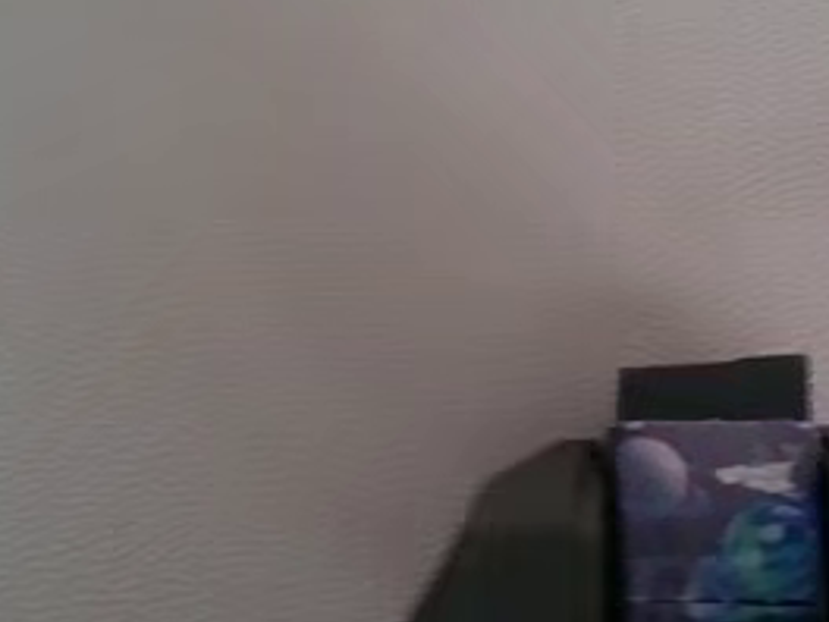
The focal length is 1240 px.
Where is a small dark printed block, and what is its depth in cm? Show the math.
Position in the image: (717, 497)
Opposite edges: (717, 422), (717, 617)
Size in the image = 617 − 422 = 195 px
Physical size ≈ 1.4 cm
Depth = focal length × physical size / size in the image = 1240 × 1.4 / 195 = 8.9 cm
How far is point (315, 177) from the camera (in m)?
0.118
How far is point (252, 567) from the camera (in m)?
0.107
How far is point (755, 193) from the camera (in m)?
0.120
